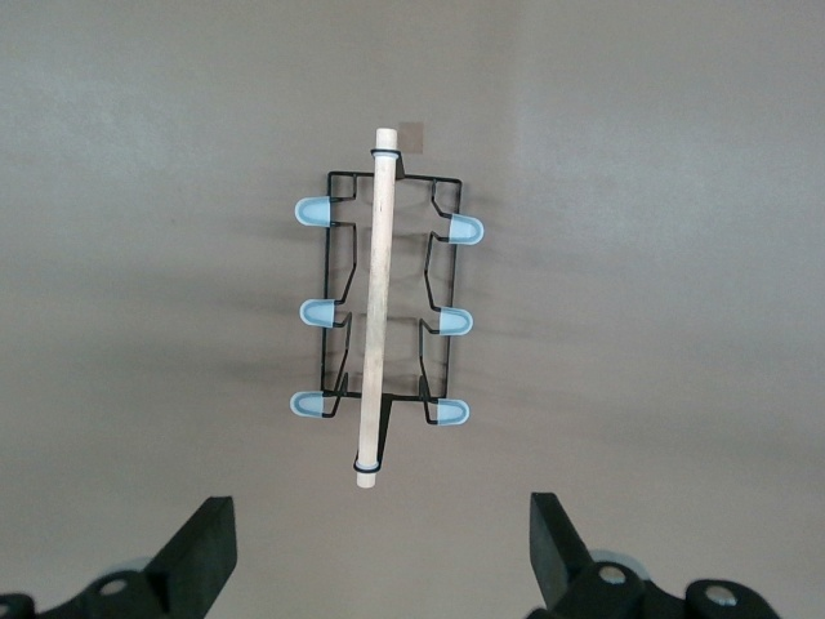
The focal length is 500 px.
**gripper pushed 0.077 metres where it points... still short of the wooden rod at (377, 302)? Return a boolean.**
True

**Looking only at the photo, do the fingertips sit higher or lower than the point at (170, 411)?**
Lower

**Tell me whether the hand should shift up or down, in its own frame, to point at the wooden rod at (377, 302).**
Up

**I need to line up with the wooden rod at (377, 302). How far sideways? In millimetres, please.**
Left by 17 millimetres

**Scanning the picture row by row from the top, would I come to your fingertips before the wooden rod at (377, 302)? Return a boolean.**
False

